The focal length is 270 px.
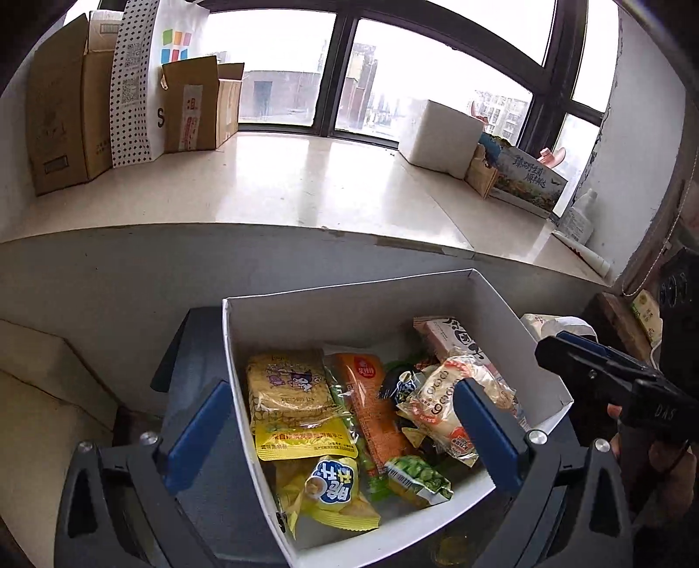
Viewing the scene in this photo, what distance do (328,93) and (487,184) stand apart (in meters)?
0.487

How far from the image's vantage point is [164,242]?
25.7 centimetres

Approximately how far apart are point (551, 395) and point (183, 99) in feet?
2.506

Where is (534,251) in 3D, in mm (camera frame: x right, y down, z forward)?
(358, -97, 407)

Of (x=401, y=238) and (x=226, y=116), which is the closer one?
(x=401, y=238)

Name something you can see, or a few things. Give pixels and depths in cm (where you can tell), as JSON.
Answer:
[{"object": "white foam box", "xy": [441, 135], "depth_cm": 53.2}, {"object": "yellow cartoon pack", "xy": [285, 384], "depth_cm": 22.3}, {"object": "printed carton", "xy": [528, 179], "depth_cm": 54.6}, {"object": "pale window ledge", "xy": [284, 183]}, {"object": "dotted paper bag", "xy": [144, 82]}, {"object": "orange pack", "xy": [366, 401], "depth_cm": 24.5}]

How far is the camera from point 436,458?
21.0 cm

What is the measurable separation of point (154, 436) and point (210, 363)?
0.239m

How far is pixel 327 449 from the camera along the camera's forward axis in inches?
7.58

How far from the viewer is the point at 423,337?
291 millimetres

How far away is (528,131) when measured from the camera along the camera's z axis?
2.145 ft

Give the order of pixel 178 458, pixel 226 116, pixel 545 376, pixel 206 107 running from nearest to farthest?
pixel 178 458
pixel 545 376
pixel 206 107
pixel 226 116

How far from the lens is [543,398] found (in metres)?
0.224

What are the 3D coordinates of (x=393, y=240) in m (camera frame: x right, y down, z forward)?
(0.057, -0.072, 0.305)

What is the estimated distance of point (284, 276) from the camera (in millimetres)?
319

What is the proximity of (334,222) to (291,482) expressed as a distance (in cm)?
26.7

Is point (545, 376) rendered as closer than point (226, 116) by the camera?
Yes

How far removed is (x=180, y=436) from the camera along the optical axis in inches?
2.65
